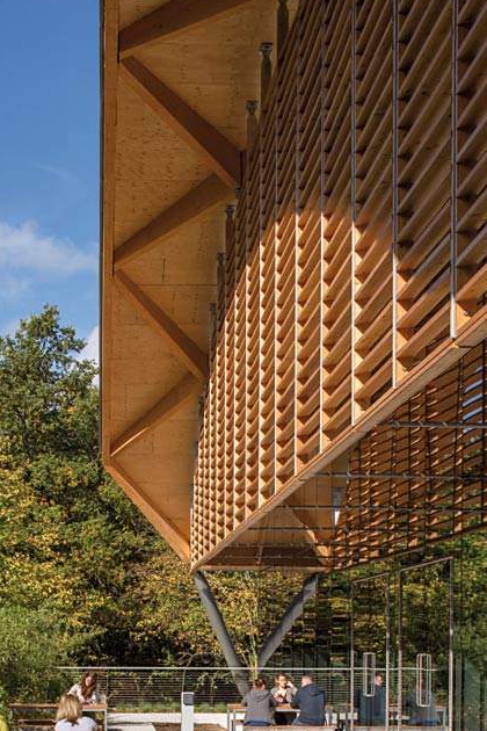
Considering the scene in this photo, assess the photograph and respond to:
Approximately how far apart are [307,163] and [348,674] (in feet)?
41.4

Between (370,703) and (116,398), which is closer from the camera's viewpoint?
(370,703)

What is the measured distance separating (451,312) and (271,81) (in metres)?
7.80

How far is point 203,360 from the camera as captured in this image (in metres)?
22.0

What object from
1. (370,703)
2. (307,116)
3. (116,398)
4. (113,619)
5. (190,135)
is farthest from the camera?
(113,619)

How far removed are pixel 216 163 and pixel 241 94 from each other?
89 cm

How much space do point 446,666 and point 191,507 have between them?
1456 cm

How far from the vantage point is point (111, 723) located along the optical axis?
30689mm

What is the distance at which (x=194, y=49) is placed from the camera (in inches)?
564

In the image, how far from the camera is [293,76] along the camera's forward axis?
491 inches

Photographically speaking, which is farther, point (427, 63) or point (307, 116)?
point (307, 116)

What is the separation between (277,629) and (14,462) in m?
22.4

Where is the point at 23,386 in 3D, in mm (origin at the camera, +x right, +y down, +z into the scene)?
(-8845, 864, 55321)

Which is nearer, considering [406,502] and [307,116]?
[307,116]

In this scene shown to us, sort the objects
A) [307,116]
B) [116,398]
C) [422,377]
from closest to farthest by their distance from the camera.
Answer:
[422,377]
[307,116]
[116,398]

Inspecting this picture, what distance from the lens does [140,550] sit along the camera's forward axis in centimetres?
4982

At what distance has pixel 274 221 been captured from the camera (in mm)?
13391

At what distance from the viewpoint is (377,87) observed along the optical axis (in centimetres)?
883

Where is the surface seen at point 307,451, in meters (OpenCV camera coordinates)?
(0.54, 0.73, 11.56)

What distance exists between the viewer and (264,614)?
39698 millimetres

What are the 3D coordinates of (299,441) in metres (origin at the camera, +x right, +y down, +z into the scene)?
(0.49, 0.66, 11.91)

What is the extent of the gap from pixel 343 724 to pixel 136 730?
7850 mm

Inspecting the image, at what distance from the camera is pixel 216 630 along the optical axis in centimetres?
2996
